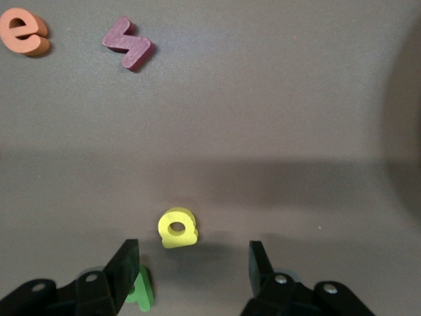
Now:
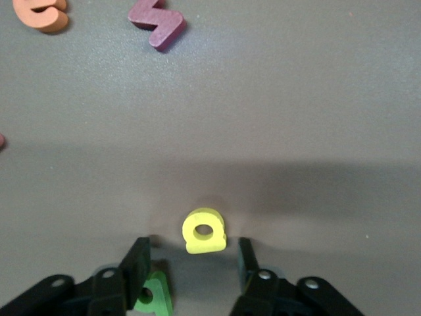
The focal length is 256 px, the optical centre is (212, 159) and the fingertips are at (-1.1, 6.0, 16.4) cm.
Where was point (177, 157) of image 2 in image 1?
[152, 163]
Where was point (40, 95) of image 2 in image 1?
[26, 111]
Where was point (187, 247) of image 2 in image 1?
[162, 242]
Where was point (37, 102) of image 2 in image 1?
[24, 117]
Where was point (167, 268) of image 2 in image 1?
[146, 262]
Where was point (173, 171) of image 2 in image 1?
[149, 175]
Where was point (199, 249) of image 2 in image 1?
[174, 243]
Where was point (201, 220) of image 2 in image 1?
[175, 218]
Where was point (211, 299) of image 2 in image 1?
[188, 288]
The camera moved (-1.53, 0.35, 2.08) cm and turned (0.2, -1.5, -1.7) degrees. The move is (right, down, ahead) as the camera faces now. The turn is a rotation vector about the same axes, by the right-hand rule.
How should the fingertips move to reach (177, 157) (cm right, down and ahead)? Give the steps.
Same point in image 1: (152, 163)
Lens distortion: small
With the camera's turn undone = (152, 163) rotated by (-0.2, 1.5, 1.7) degrees = (159, 162)
Shift in x = 159 - 177 = -18 px
Pixels from centre = 159 - 212 = -53 px
Depth = (focal length * move right - pixels from centre * move ahead) / shift = (256 * (-1.53) - (-53) * 2.08) / (-18) = (-391.68 - (-110.24)) / (-18) = -281.44 / (-18) = 15.6 cm
Right of the camera = (x - centre x) * depth / focal length = (177 - 212) * 15.6 / 256 = -2.1 cm
Down from the camera = (y - centre y) * depth / focal length = (157 - 159) * 15.6 / 256 = -0.1 cm
Offset = (right, down, depth) - fingertips = (-2.1, -0.1, 15.6) - (-1.1, 6.0, 16.4) = (-1.0, -6.1, -0.8) cm
Between the fingers? no
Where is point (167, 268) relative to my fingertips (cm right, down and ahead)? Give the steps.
Same point in image 1: (146, 262)
Lens distortion: small
With the camera's turn undone = (146, 262) rotated by (-0.2, 1.5, 1.7) degrees = (150, 260)
Shift in x = 150 - 167 = -17 px
Pixels from centre = 150 - 212 = -62 px
Depth = (focal length * move right - pixels from centre * move ahead) / shift = (256 * (-1.53) - (-62) * 2.08) / (-17) = (-391.68 - (-128.96)) / (-17) = -262.72 / (-17) = 15.5 cm
Right of the camera = (x - centre x) * depth / focal length = (167 - 212) * 15.5 / 256 = -2.7 cm
Down from the camera = (y - centre y) * depth / focal length = (268 - 159) * 15.5 / 256 = 6.6 cm
Offset = (right, down, depth) - fingertips = (-2.7, 6.6, 15.5) - (-1.1, 6.0, 16.4) = (-1.6, 0.6, -0.9) cm
Between the fingers? yes
